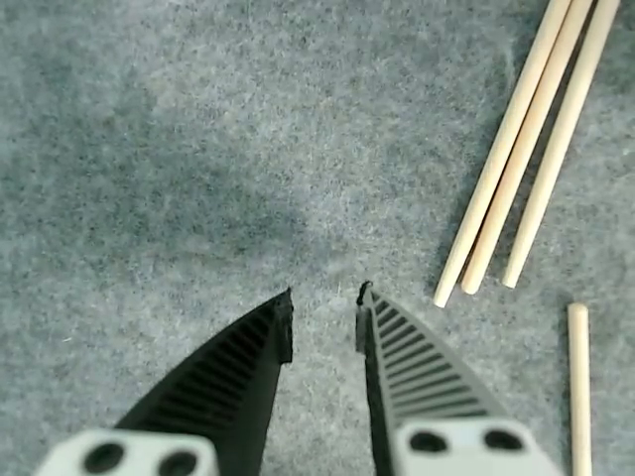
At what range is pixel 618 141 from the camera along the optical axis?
140 mm

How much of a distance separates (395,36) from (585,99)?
0.205 ft

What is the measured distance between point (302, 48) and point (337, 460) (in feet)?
0.468

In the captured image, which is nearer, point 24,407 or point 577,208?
point 577,208

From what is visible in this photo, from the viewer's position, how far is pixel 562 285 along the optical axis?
0.147 meters

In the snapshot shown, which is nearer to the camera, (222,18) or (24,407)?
(222,18)

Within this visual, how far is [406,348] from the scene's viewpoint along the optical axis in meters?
0.100

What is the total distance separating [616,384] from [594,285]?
35 millimetres

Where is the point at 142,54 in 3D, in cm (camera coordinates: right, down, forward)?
(-5.8, -6.2, 15.0)

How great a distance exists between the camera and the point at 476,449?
0.070m

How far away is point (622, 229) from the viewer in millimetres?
143

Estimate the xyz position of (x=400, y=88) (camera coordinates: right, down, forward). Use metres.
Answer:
(0.027, -0.048, 0.144)

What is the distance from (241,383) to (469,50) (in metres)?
0.119

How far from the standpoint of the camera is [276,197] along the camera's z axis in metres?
0.152

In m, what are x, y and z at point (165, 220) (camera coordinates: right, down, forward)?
(-0.053, -0.006, 0.156)

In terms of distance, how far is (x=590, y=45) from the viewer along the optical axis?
0.446 ft

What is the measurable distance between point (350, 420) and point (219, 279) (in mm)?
68

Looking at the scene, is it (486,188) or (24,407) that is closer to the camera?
(486,188)

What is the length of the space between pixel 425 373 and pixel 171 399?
0.050m

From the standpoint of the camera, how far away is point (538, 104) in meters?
0.138

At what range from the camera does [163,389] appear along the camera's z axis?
88mm
